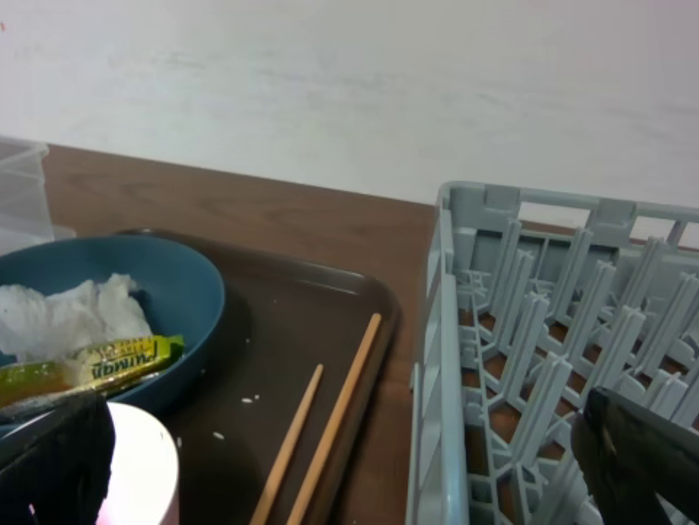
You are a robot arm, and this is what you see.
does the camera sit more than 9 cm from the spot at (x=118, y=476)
Yes.

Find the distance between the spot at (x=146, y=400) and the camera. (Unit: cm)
26.4 cm.

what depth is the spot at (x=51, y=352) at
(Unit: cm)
30.9 cm.

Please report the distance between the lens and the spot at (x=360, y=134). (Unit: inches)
23.5 in.

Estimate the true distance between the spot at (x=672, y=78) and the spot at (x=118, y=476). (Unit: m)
0.584 m.

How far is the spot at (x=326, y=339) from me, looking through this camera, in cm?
37.2 cm.

